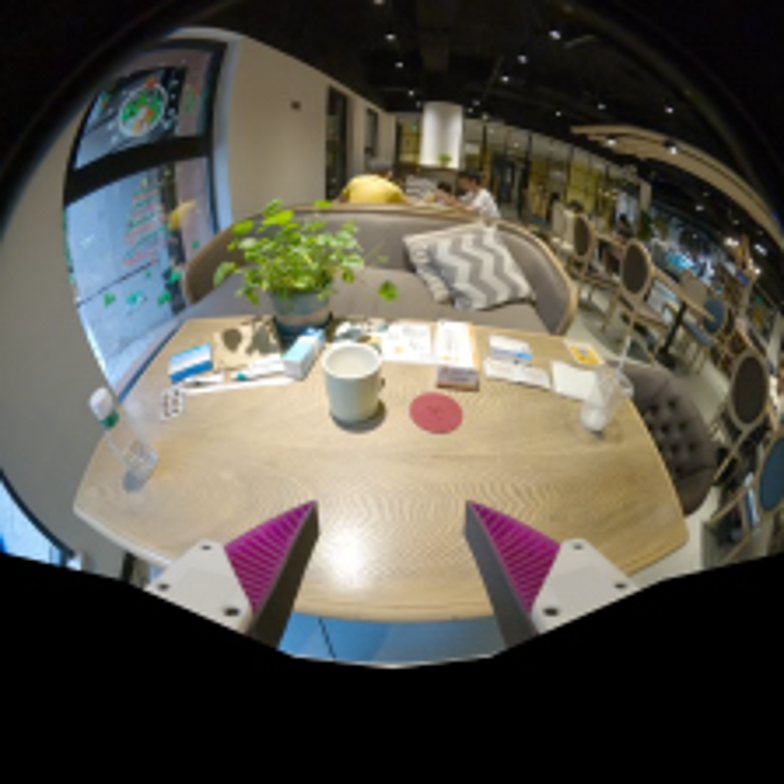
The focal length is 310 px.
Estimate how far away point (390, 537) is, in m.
0.34
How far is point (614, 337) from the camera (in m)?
2.34
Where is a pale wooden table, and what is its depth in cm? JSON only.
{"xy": [351, 491], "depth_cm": 39.1}
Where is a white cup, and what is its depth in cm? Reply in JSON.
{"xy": [355, 383], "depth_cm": 41.6}
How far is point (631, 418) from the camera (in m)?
0.51
